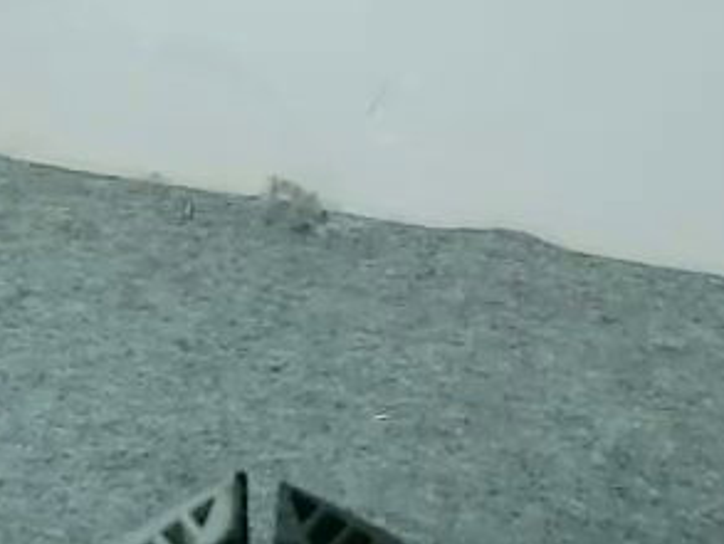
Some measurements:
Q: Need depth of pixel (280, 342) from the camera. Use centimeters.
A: ~46.5 centimeters
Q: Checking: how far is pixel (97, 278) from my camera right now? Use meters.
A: ~0.493 meters
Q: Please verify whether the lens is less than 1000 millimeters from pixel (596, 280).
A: yes
